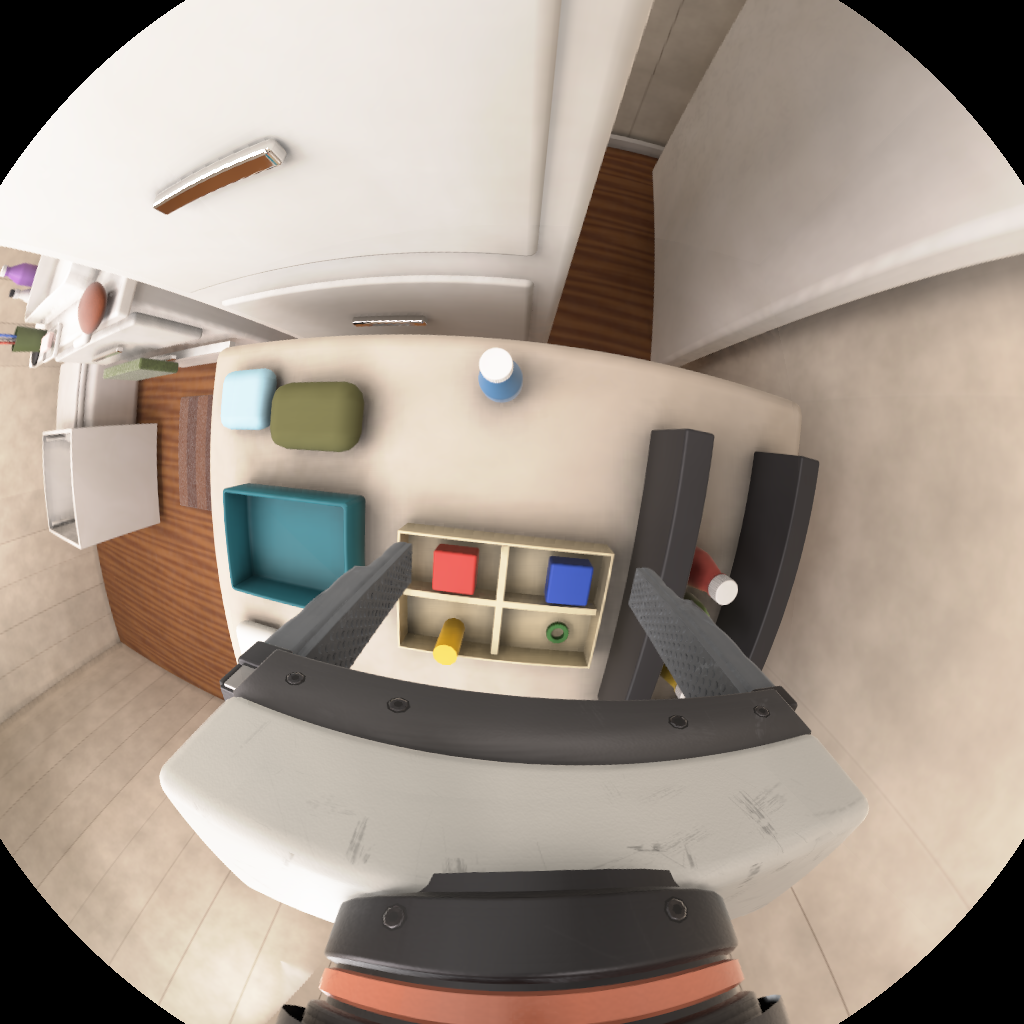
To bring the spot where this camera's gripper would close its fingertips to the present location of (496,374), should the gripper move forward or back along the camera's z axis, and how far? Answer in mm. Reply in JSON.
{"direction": "forward", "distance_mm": 58}

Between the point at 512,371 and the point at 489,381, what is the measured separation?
0.066ft

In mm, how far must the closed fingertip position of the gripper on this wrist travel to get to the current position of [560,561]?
174

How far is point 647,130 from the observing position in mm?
827

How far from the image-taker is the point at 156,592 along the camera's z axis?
1388 millimetres

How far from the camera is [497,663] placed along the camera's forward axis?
0.424 m

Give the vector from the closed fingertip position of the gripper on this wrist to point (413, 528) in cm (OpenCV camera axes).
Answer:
(-10.8, -1.9, 16.4)

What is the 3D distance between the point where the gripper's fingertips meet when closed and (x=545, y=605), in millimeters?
185

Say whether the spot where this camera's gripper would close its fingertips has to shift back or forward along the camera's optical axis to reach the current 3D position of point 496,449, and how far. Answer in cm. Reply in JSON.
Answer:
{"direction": "forward", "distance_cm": 16.8}

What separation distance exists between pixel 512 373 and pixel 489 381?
0.020m

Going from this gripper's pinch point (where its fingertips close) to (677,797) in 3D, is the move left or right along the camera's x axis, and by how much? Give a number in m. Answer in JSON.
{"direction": "right", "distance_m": 0.021}

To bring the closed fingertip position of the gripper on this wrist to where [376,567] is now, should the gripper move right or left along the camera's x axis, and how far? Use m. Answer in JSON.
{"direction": "left", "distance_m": 0.068}

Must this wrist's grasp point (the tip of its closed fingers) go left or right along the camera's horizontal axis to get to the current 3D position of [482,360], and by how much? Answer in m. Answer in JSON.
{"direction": "left", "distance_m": 0.029}

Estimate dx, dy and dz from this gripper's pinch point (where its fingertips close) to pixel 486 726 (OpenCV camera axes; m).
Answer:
(-0.011, 0.004, -0.143)

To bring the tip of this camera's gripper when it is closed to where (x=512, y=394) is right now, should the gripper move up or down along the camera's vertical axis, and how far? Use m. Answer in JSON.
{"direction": "up", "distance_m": 0.145}

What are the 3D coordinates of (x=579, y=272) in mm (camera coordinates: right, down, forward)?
(237, -840, 1080)

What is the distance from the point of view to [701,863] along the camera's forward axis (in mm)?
30

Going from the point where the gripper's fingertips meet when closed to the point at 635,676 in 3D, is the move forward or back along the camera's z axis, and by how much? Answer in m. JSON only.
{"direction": "forward", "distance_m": 0.120}

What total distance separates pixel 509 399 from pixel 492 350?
0.286ft

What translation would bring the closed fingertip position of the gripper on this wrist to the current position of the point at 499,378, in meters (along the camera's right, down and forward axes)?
(-0.016, -0.137, 0.059)
